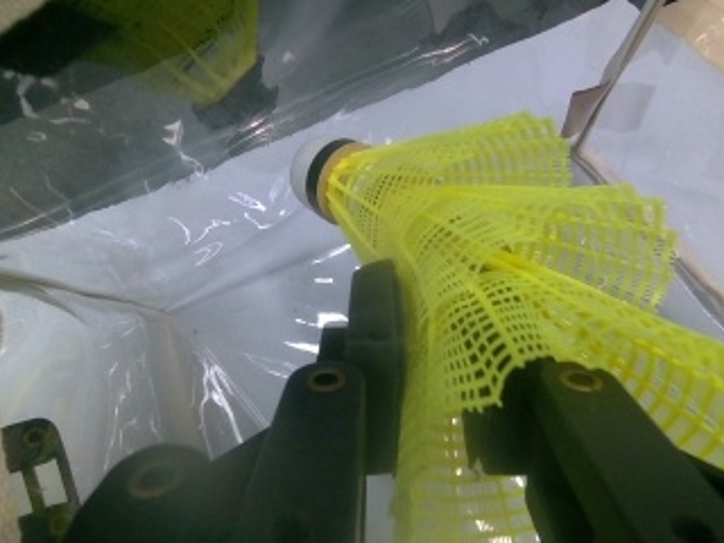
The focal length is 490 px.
Could you tell me how far apart the point at column 204, row 139 and the point at column 69, row 347 really are? (Unit: centimeters) Answer in JSON.
Answer:
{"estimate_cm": 13.4}
Distance between the point at column 175, row 338 and the point at column 69, row 372 please
(Unit: centimeters) Answer in JSON.
Answer:
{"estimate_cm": 5.1}
does the point at column 204, row 139 exceed 20 centimeters in distance from the camera
Answer in JSON.
Answer:
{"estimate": true}
Estimate the distance between the camera and the point at column 299, row 363. (Unit: centimeters) Answer in JSON.
Answer:
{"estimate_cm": 22.4}
What's the spatial distance between the point at column 209, row 286 and the point at column 428, row 130? (Unit: centimeters) Answer in JSON.
Answer:
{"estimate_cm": 15.0}
Please report the distance between the lens and the point at column 175, row 338. (Unit: centimeters) Answer in JSON.
Answer:
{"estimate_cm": 23.2}
Is the point at column 209, row 286 farther from the camera than the point at column 428, row 130? Answer in JSON.
Answer:
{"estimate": false}
